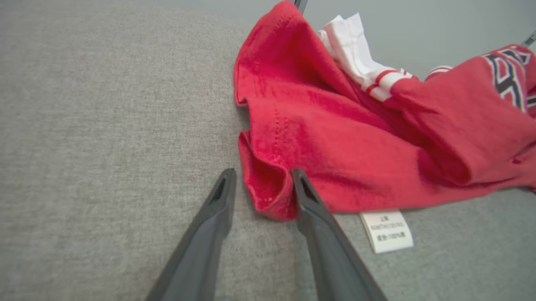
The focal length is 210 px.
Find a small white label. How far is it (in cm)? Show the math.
Location: (386, 225)
Opposite edges: (383, 211), (391, 250)
Apparent size = √((391 - 383)² + (250 - 211)²) = 40 px
Physical size ≈ 2.1 cm
Depth = focal length × physical size / apparent size = 210 × 2.1 / 40 = 11.0 cm
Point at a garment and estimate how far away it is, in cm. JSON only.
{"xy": [423, 146], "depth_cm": 13.0}
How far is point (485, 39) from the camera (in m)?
0.708
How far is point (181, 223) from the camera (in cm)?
8.2
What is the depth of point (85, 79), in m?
0.113
